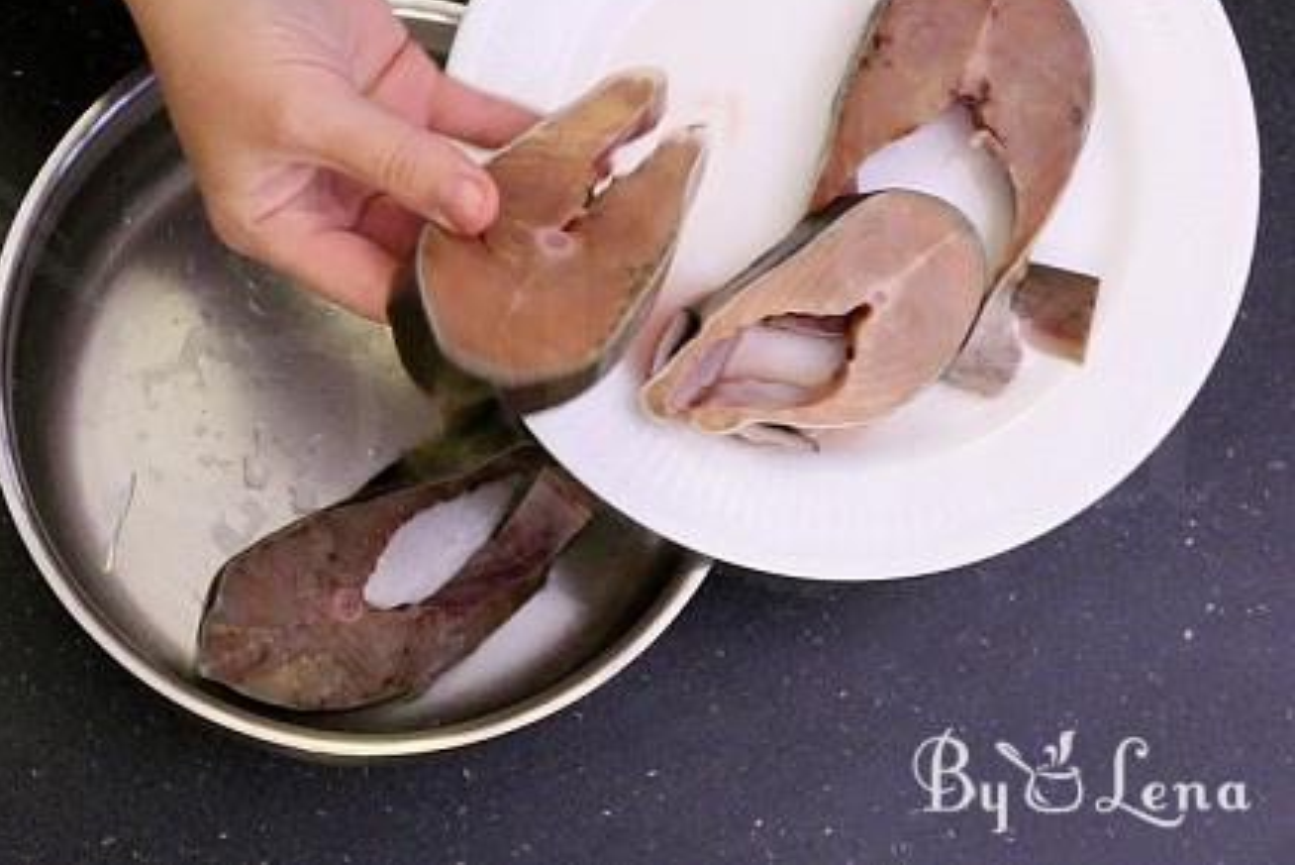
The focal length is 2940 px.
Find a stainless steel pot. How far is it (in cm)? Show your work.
Pixel: (224, 438)
Edges: (4, 260), (562, 705)
Span in the image = √((562 - 4)² + (705 - 260)²) = 714 px
Physical span ≈ 26.6 cm
Depth = focal length · physical span / span in the image = 2940 · 26.6 / 714 = 109.5 cm
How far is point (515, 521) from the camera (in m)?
1.049
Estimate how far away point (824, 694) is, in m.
1.071
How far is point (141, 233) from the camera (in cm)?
111.9
